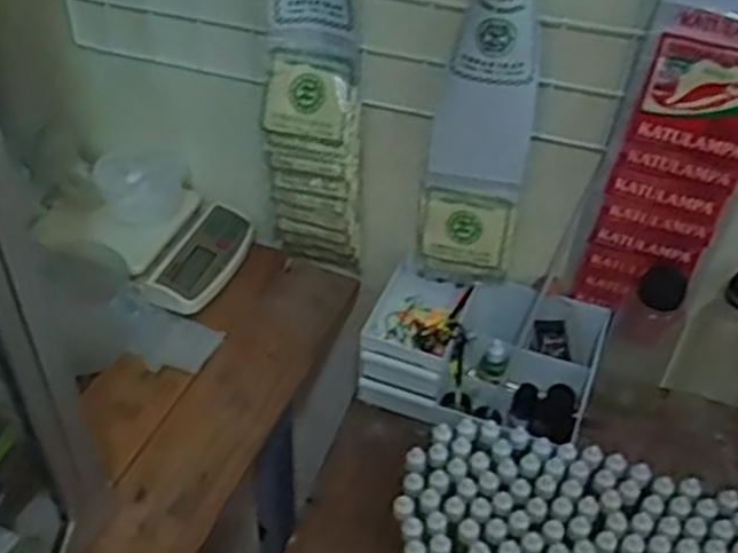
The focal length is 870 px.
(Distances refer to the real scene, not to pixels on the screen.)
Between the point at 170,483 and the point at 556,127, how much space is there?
0.474 metres

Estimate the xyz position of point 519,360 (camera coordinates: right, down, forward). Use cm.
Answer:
(15.4, 8.6, 91.0)

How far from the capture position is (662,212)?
799 millimetres

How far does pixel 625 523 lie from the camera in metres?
0.793

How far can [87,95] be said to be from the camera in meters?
0.948

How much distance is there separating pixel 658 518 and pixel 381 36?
501 millimetres

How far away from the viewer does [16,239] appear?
0.528 metres

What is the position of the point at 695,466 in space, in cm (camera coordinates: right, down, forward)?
(32.9, 19.2, 90.8)

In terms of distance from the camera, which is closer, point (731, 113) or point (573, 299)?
point (731, 113)

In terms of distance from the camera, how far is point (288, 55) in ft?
2.731

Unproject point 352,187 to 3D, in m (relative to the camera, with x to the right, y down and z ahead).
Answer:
(-0.017, -0.091, 0.884)

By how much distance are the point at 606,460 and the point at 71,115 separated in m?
0.675

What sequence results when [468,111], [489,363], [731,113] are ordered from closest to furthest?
[731,113]
[468,111]
[489,363]

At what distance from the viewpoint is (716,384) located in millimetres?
932

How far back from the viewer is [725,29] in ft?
2.259

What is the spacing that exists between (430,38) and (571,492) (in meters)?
0.433

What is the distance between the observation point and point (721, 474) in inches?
35.27

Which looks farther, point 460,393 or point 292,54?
point 460,393

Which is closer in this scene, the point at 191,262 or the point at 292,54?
the point at 292,54

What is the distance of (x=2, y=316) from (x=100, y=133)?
0.497 meters

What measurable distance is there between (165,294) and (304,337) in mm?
153

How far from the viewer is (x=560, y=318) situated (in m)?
0.924

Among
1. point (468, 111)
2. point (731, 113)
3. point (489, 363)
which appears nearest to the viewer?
point (731, 113)
